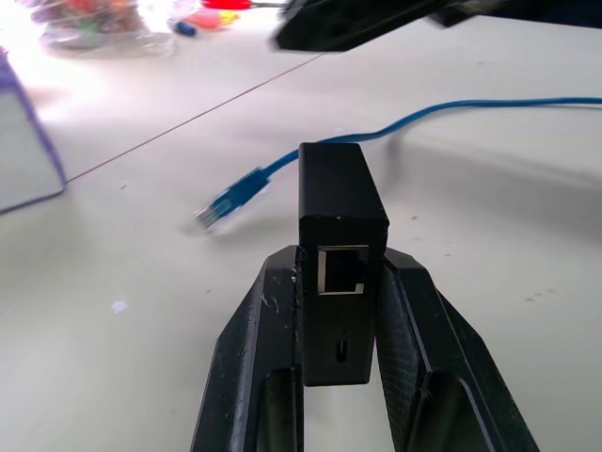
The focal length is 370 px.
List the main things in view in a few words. black box with a port, blue Ethernet cable, black gripper jaws, white table, clear plastic bag
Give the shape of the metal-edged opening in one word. square
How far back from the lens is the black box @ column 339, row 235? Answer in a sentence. Measured from the camera, the black box @ column 339, row 235 is 82 millimetres away.
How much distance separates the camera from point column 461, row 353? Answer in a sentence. Looking through the camera, point column 461, row 353 is about 62 millimetres away.
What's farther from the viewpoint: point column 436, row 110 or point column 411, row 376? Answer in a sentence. In terms of distance to the camera, between point column 436, row 110 and point column 411, row 376 the larger belongs to point column 436, row 110.
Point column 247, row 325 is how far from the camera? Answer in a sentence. Point column 247, row 325 lies at roughly 67 millimetres from the camera.
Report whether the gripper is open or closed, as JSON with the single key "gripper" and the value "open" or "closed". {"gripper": "closed"}
